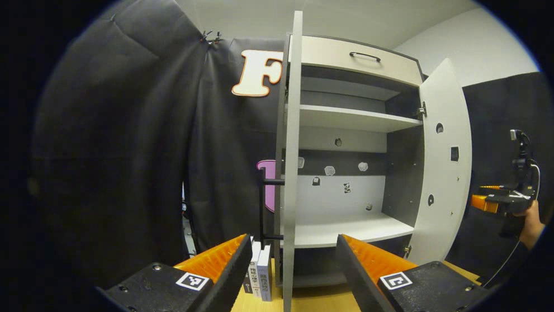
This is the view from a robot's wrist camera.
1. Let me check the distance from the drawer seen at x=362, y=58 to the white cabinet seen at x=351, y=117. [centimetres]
23.3 cm.
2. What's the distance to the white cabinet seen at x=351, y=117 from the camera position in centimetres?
53.5 cm.
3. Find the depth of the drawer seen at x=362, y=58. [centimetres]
44.6 cm.
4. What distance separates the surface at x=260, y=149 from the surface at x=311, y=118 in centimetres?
30.0 cm.
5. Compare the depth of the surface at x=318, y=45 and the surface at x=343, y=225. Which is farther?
The surface at x=343, y=225.
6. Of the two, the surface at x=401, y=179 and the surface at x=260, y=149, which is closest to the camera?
The surface at x=401, y=179.
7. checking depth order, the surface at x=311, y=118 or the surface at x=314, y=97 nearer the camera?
The surface at x=311, y=118.
